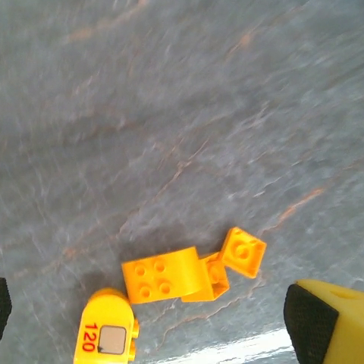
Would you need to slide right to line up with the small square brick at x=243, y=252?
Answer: yep
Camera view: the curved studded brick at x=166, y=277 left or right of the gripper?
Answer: right
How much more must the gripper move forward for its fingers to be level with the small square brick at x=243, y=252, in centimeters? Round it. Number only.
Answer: 13
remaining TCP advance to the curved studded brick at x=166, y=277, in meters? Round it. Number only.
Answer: 0.10
